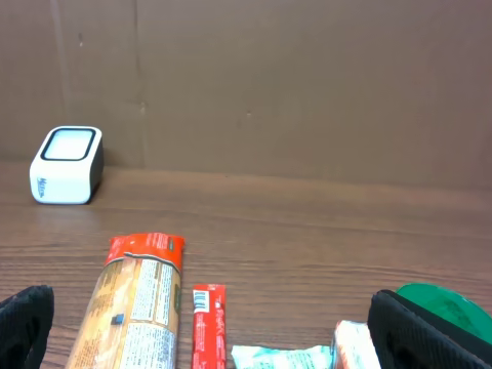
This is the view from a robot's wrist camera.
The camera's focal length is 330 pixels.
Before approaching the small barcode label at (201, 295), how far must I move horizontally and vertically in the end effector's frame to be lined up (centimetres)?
1.1 centimeters left and 17.4 centimeters down
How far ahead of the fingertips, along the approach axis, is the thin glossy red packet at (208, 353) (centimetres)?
11.8 centimeters
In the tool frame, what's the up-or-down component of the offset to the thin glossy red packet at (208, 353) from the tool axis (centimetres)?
17.0 centimeters down
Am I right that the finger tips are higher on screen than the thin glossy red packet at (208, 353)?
yes
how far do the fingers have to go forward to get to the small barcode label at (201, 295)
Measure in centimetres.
18.8 centimeters
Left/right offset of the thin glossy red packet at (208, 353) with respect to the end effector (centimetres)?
0.3 centimeters left
